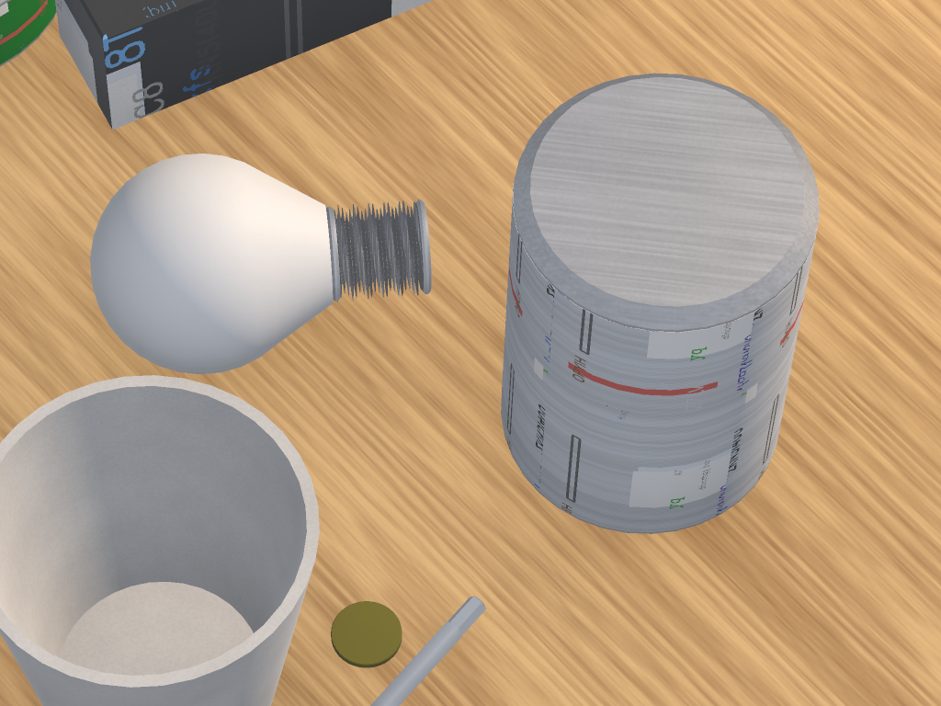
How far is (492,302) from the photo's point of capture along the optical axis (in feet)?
3.261

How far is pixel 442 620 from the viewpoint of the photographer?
3.098 feet

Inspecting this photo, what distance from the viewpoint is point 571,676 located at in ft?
3.074

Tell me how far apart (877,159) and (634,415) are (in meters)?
0.155

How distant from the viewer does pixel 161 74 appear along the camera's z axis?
100.9 cm

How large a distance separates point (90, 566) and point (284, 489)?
0.237 ft

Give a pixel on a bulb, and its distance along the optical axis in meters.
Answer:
(237, 260), 0.938 meters

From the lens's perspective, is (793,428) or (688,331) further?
(793,428)

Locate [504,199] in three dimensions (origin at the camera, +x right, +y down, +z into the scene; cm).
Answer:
(0.9, -4.2, 101.1)

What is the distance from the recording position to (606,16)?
1.044 m

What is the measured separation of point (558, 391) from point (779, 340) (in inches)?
2.23

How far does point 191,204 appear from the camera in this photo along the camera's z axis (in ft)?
3.082

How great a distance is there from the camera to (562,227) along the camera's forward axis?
876mm

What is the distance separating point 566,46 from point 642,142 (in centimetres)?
15.4

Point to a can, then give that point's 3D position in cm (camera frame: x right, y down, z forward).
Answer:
(654, 300), at (4.3, -1.2, 86.6)

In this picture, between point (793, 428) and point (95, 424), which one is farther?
point (793, 428)

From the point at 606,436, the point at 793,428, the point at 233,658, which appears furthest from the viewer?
the point at 793,428

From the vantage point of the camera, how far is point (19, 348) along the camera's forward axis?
0.983 meters

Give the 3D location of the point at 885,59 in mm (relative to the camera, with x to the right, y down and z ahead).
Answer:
(117, -83, 1038)
